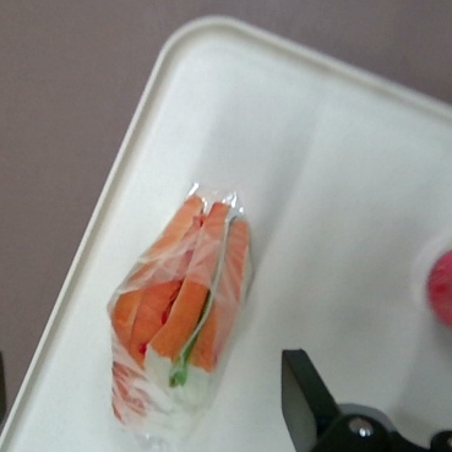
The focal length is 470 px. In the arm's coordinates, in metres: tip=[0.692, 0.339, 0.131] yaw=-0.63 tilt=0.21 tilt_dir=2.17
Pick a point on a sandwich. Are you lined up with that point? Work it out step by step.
Sandwich: at (181, 325)
Where the gripper would land: (167, 325)
Offset right in the image ≈ 0.006 m
Offset up in the image ≈ -0.001 m
Image right, in the arm's axes = (cos(yaw), sin(yaw)) = (cos(-0.63), sin(-0.63)) = (0.808, -0.589)
Image up, in the arm's axes = (-sin(yaw), cos(yaw)) = (0.589, 0.808)
Move = offset right × image right + offset up × image up = 0.006 × (0.808, -0.589) + (-0.001) × (0.589, 0.808) = (0.004, -0.004) m
New position = tip + move = (0.692, 0.339) + (0.004, -0.004) = (0.696, 0.335) m
Length of the move = √(0.004² + (-0.004)²) = 0.006 m
Lined up (within 0.02 m)? 0.006 < 0.02, so yes
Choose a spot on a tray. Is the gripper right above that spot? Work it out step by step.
Tray: at (354, 180)
Where the gripper would land: (167, 325)
Offset right in the image ≈ 0.085 m
Offset up in the image ≈ 0.051 m
Image right, in the arm's axes = (cos(yaw), sin(yaw)) = (cos(-0.63), sin(-0.63)) = (0.808, -0.589)
Image up, in the arm's axes = (-sin(yaw), cos(yaw)) = (0.589, 0.808)
Move = offset right × image right + offset up × image up = 0.085 × (0.808, -0.589) + 0.051 × (0.589, 0.808) = (0.099, -0.009) m
New position = tip + move = (0.692, 0.339) + (0.099, -0.009) = (0.791, 0.330) m
Length of the move = √(0.099² + (-0.009)²) = 0.099 m
Lined up (within 0.02 m)? 0.099 ≥ 0.02, so no
